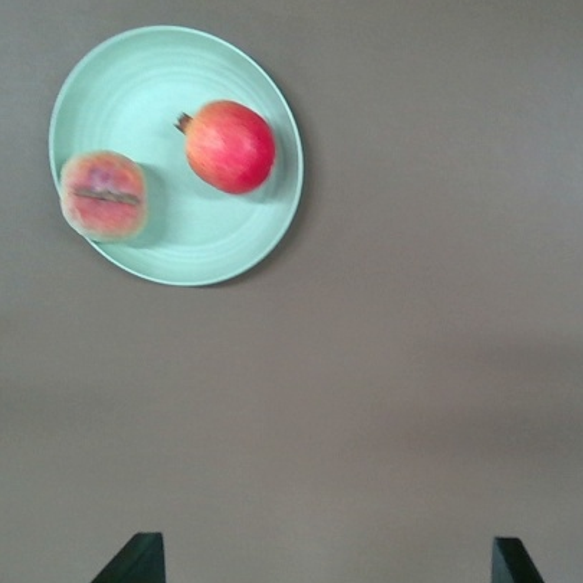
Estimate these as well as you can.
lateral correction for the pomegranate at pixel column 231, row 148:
left
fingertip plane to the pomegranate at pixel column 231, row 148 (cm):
32.0
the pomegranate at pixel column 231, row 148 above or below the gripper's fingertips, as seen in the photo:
above
